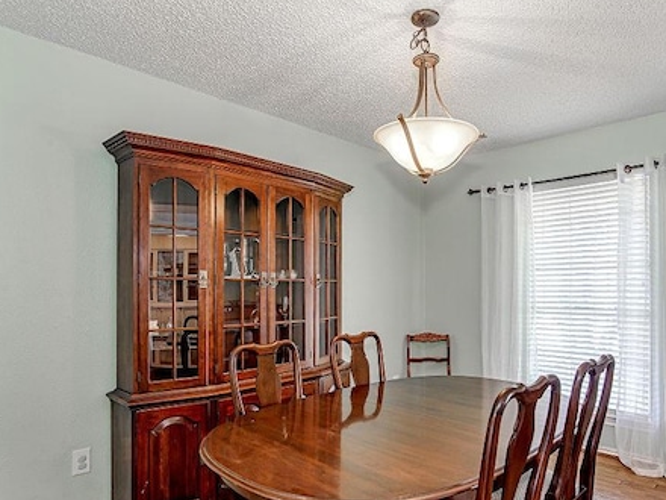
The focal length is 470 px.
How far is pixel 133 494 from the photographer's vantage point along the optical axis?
2346 millimetres

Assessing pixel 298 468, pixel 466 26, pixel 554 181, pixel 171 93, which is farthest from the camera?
pixel 554 181

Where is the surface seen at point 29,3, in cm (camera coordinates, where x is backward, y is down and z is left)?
(-228, -107, 132)

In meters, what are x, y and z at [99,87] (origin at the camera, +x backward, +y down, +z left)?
(-2.74, -0.87, 1.25)

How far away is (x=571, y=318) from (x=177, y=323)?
291 cm

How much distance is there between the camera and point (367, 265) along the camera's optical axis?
13.6 ft

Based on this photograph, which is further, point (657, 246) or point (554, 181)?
point (554, 181)

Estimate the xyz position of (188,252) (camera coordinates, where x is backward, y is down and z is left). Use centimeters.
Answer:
(-263, 2, 77)

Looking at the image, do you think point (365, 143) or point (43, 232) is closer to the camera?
point (43, 232)

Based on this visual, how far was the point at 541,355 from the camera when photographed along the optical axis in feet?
12.2

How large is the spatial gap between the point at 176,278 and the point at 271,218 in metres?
0.68

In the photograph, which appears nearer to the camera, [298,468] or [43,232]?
[298,468]

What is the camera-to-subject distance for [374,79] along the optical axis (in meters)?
2.88

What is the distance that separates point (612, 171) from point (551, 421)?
8.96 feet

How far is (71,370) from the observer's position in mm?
2541

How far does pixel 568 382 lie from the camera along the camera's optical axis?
3.53 m

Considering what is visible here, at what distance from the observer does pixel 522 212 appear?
12.7 feet

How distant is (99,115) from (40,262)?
2.78 ft

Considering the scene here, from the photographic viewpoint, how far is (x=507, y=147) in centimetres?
410

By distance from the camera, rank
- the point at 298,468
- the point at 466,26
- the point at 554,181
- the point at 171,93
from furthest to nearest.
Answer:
the point at 554,181, the point at 171,93, the point at 466,26, the point at 298,468

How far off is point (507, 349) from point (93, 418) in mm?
3047

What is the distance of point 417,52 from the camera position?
2513 millimetres

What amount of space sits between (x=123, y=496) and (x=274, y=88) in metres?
2.46
